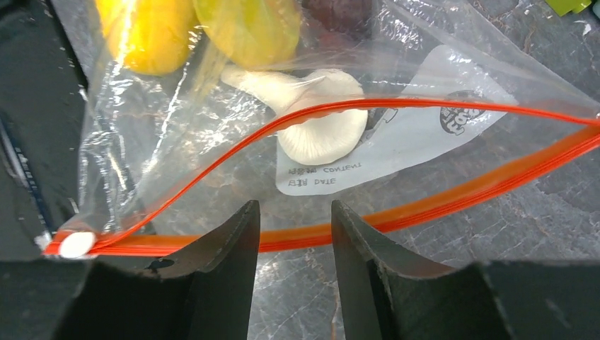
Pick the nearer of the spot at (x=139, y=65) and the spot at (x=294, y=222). the spot at (x=139, y=65)
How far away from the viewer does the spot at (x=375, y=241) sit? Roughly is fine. around 4 inches
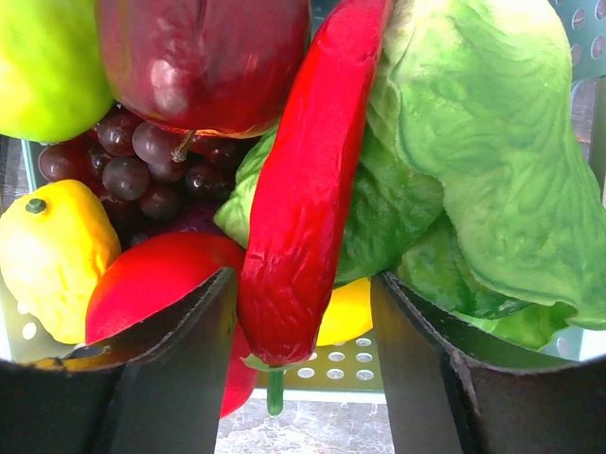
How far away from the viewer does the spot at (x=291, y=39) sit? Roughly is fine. around 5 inches
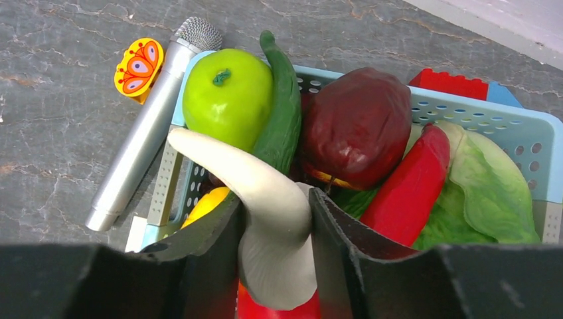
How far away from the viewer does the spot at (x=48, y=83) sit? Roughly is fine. around 13 inches
